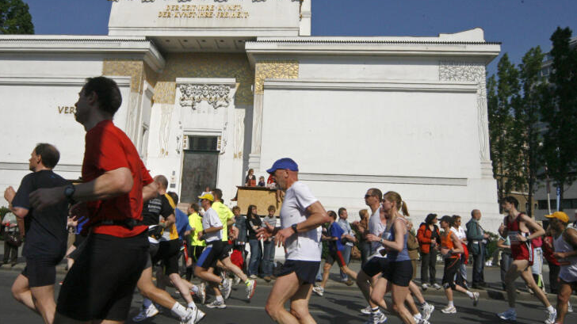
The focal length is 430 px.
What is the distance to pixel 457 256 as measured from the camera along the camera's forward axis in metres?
9.07

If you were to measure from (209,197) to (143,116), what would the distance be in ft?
49.4

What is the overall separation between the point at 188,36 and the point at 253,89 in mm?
4220

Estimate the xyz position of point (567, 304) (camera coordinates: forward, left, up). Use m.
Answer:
(6.36, -3.90, -2.00)

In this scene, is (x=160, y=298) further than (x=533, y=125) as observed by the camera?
No

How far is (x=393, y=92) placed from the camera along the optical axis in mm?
21015

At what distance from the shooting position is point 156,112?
22.9 metres

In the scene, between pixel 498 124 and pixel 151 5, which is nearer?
pixel 151 5

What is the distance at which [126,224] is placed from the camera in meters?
2.40

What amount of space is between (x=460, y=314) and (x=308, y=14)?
66.2ft

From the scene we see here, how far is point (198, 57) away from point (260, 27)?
13.9 ft

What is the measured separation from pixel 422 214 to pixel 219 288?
45.4 feet

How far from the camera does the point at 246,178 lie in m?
18.1

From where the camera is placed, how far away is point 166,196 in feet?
20.7

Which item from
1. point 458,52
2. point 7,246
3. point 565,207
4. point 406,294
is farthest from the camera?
point 565,207

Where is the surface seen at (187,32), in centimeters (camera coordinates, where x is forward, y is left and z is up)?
(2135, 513, 654)

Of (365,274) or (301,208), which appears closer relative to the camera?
(301,208)

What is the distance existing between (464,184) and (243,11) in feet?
44.1

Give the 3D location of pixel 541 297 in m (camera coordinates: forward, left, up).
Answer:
(7.02, -3.92, -2.11)

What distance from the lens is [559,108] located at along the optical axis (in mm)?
28007

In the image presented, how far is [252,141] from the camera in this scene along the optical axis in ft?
68.9

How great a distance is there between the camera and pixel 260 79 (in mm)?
21224

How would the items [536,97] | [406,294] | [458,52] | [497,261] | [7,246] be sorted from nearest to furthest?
[406,294] → [7,246] → [497,261] → [458,52] → [536,97]
